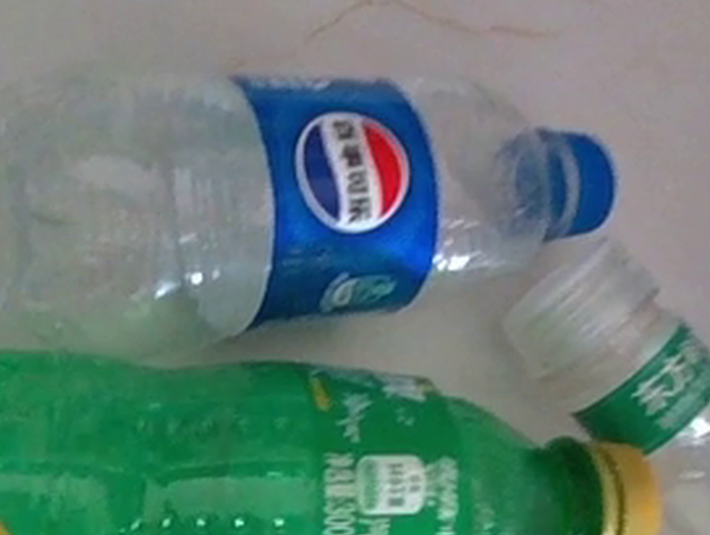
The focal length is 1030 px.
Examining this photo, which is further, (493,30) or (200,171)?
(493,30)

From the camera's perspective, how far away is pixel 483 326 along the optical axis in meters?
0.290

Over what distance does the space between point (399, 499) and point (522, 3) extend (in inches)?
7.54

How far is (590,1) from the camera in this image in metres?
0.346

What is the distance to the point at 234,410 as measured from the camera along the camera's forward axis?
0.656 ft

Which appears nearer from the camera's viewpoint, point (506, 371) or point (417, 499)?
point (417, 499)

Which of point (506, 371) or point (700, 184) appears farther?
point (700, 184)

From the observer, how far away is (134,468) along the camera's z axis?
189mm

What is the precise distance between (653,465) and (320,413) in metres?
0.097

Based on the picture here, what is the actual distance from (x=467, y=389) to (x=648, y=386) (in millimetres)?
51

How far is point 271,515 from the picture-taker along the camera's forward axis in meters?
0.192

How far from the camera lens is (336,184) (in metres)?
0.220

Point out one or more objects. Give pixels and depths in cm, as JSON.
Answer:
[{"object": "blue-label bottle", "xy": [307, 187], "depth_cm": 21.7}]

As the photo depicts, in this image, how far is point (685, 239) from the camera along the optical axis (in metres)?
0.331

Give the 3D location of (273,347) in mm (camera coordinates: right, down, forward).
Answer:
(-19, 19, 262)

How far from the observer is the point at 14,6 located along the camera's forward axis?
0.864ft

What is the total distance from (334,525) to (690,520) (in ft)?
0.335

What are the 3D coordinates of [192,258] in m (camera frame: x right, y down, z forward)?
(-0.031, -0.002, 0.207)
